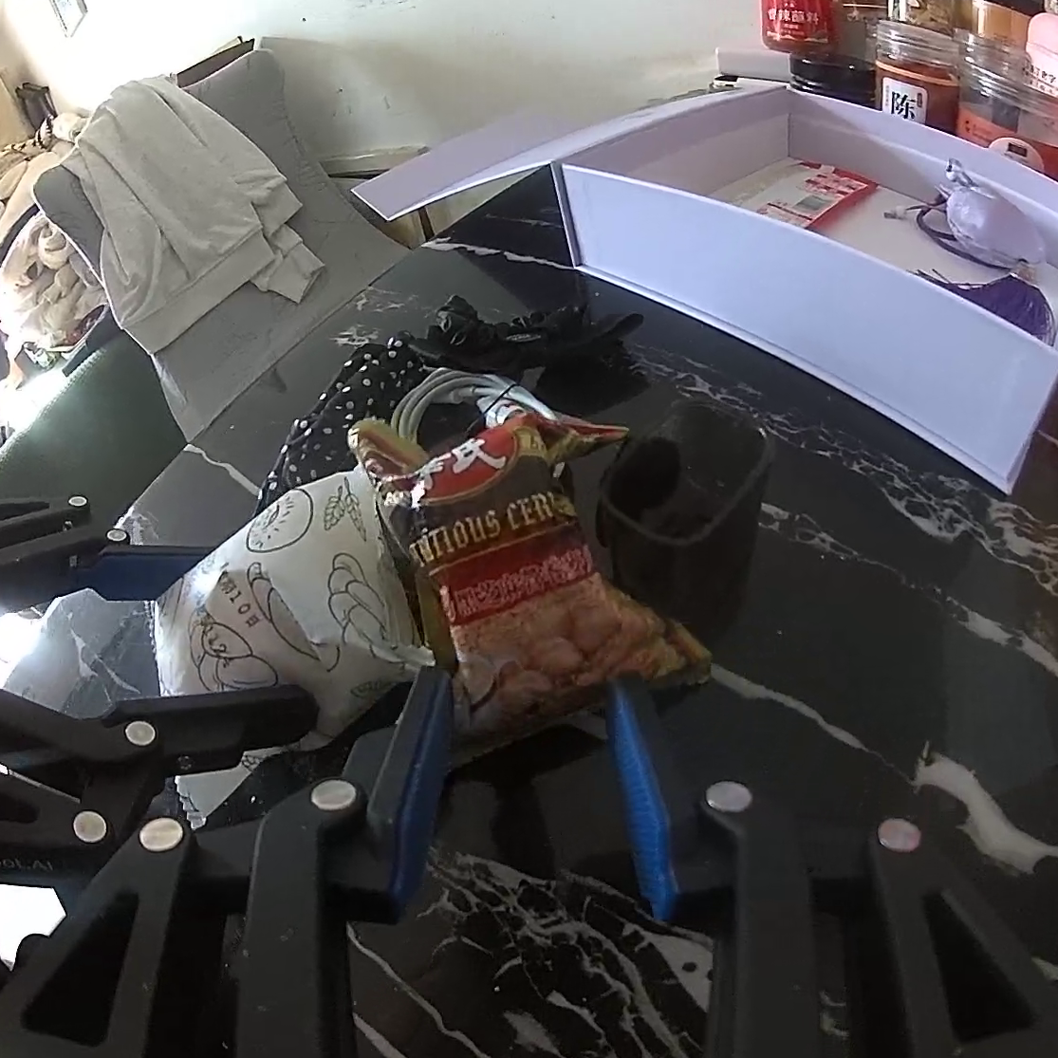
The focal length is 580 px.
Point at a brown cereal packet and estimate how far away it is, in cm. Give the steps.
Pixel: (538, 629)
Endpoints: (486, 430), (586, 704)
Span in pixels = √((586 − 486)² + (704 − 430)²) = 292 px
Physical span ≈ 6.4 cm
Depth = focal length × physical span ÷ span in pixels = 580 × 6.4 ÷ 292 = 12.7 cm
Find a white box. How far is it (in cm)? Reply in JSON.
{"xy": [922, 355], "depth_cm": 15.5}
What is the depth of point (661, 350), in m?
0.227
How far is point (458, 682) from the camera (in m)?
0.123
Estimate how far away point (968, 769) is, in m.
0.114
